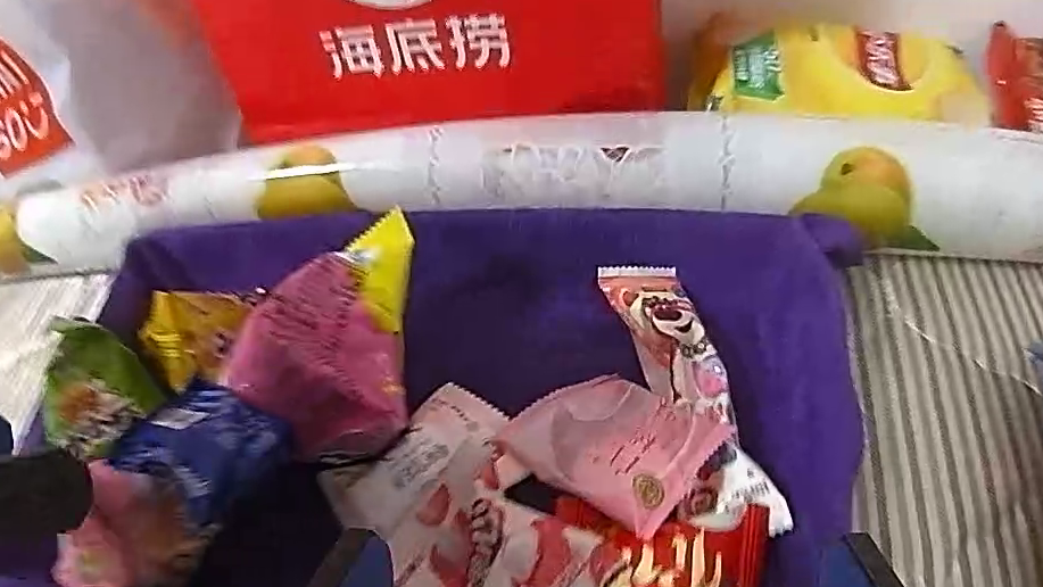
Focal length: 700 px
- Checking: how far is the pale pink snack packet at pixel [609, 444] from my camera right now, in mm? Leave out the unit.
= 230
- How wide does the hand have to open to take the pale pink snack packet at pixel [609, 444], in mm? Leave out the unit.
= 42
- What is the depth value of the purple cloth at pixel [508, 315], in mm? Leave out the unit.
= 299
